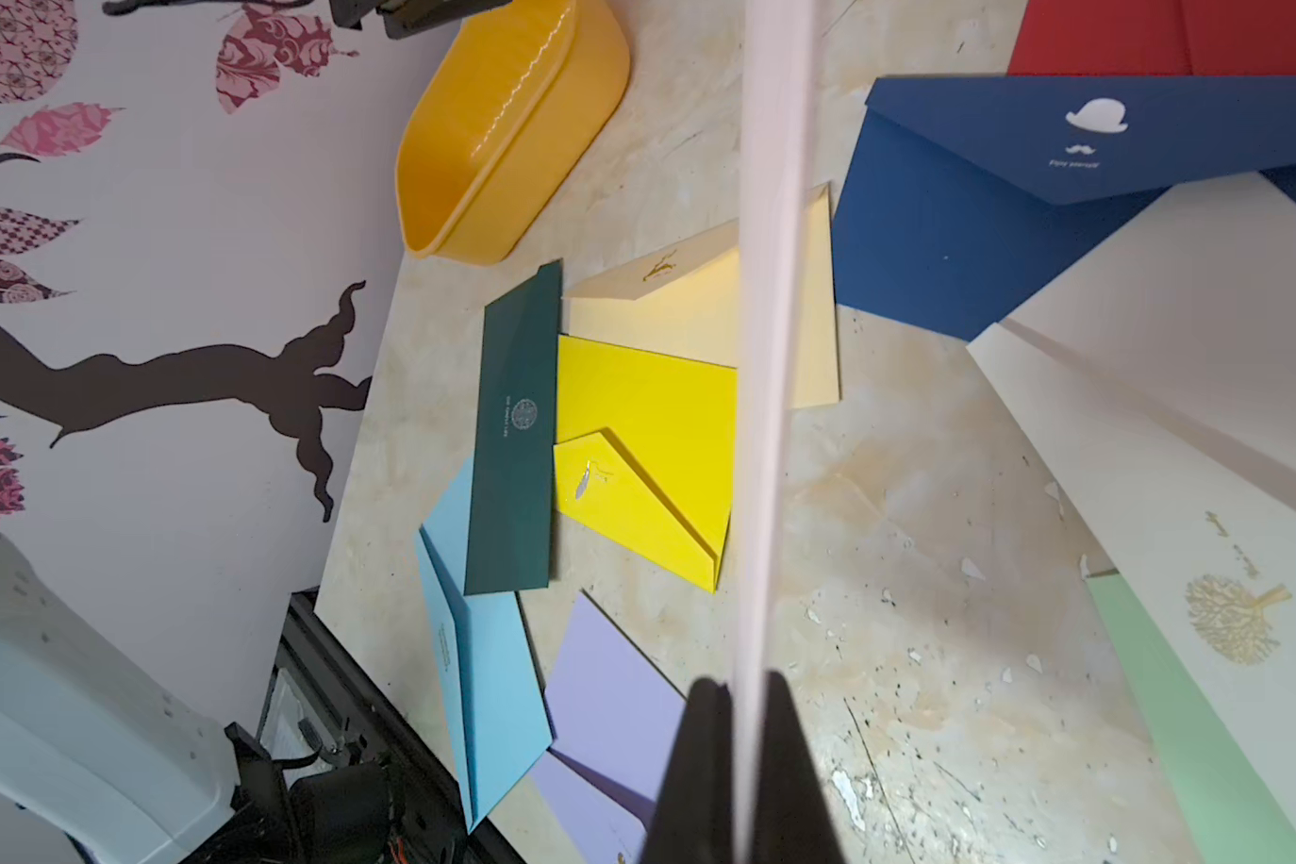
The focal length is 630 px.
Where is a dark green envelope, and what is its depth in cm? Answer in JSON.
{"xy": [516, 435], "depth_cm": 48.0}
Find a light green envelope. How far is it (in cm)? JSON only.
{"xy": [1221, 797], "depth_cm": 19.6}
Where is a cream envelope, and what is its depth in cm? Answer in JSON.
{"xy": [682, 298], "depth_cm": 39.8}
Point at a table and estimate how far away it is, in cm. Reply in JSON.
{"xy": [917, 513], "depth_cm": 27.5}
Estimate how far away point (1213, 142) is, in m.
0.23
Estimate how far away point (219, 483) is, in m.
0.65
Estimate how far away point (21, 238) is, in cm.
52.6
